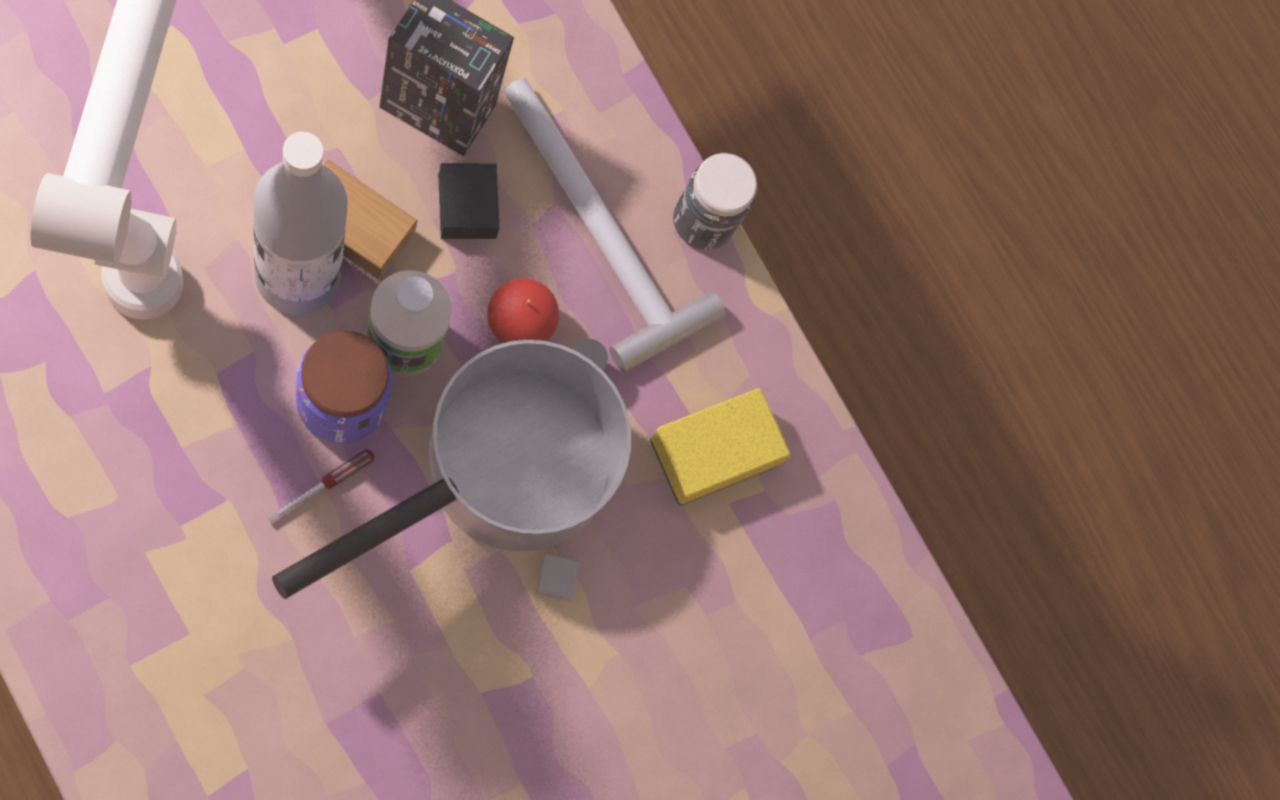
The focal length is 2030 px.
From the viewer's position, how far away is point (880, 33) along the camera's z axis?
2773 millimetres

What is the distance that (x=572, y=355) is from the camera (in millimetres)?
1759

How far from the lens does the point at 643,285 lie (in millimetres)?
1855

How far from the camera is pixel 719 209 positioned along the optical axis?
1.804 meters

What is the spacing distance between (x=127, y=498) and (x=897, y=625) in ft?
2.271

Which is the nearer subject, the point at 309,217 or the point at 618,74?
the point at 309,217

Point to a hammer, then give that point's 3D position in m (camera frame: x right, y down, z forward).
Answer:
[612, 243], at (-0.025, -0.144, 1.861)

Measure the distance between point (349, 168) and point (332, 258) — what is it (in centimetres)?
18.1

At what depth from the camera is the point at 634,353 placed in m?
1.837

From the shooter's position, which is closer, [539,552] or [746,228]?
[539,552]

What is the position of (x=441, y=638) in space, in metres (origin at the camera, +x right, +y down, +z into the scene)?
(-0.173, 0.208, 1.766)

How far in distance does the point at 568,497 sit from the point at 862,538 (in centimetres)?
27.4

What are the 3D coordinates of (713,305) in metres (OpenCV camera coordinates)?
(0.067, -0.087, 1.861)

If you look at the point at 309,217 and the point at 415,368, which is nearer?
the point at 309,217

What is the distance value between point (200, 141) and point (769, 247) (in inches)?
39.33

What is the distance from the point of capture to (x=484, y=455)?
1.810 m

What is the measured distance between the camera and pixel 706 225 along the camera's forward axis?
6.030ft

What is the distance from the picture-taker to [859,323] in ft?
8.720
